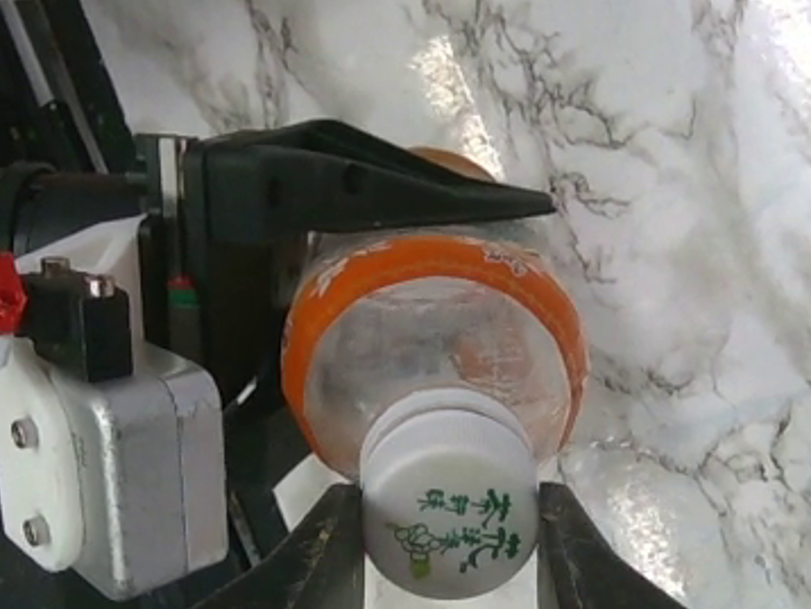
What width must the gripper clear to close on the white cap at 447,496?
27 mm
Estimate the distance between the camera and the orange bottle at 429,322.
Depth: 182 mm.
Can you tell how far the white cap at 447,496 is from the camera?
136 mm from the camera.
